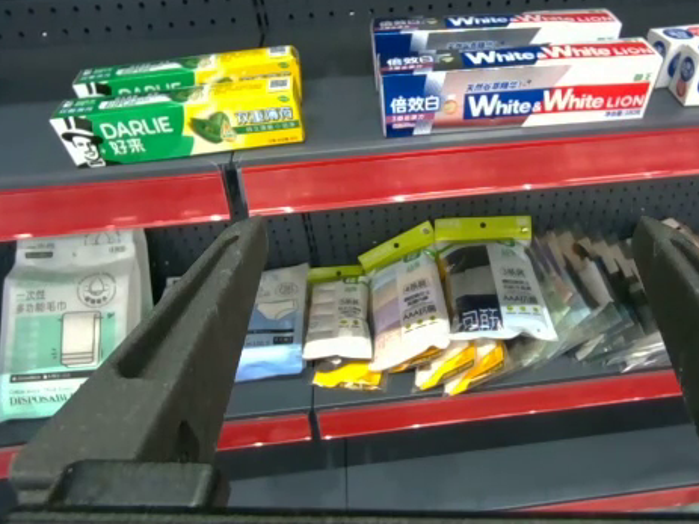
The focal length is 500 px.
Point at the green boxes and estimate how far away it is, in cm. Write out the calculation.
Location: (186, 117)
Edges: (59, 136), (299, 109)
Size in the image = √((299 - 59)² + (136 - 109)²) = 242 px
Actual size ≈ 18.5 cm
Distance from the camera = focal length · actual size / size in the image = 500 · 18.5 / 242 = 38.2 cm
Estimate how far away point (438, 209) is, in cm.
79.4
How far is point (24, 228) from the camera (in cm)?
40.1
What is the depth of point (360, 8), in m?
0.599
